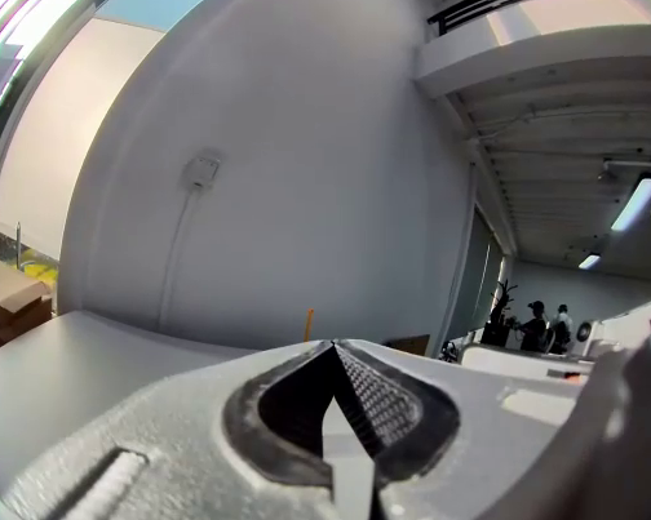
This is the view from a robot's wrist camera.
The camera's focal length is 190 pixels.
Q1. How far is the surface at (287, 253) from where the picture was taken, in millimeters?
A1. Close to 699 millimeters.

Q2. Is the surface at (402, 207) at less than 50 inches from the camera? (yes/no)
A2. Yes

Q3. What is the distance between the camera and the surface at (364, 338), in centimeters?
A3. Approximately 98.8 centimeters.

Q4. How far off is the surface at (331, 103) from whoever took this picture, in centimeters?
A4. It's roughly 68.3 centimeters from the lens.

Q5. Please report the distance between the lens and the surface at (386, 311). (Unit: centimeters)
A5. Close to 105.5 centimeters.

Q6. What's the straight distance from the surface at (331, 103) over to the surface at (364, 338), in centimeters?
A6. roughly 113.9 centimeters

